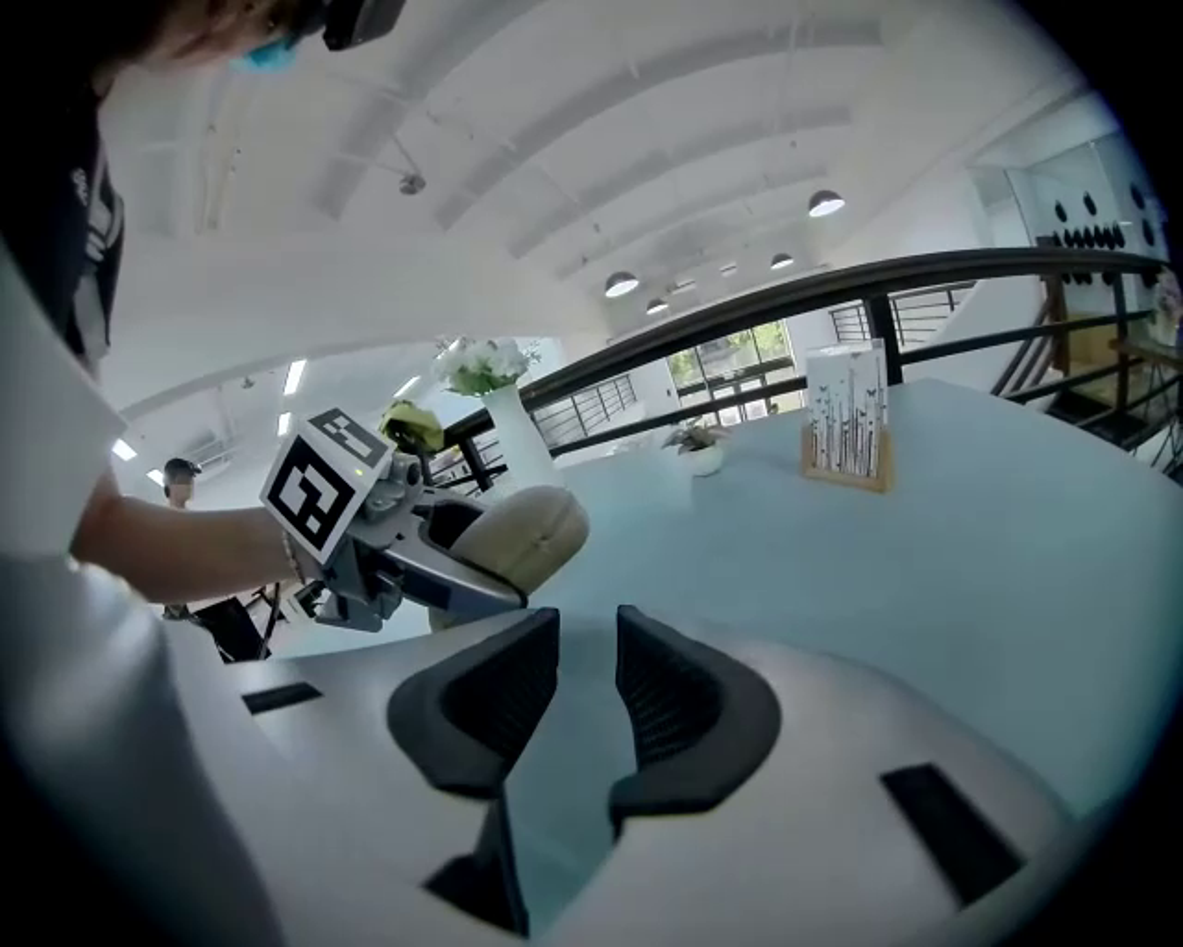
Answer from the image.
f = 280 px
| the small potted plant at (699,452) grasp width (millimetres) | 78 |
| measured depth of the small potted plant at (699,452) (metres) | 0.379 |
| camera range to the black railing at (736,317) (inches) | 22.0 |
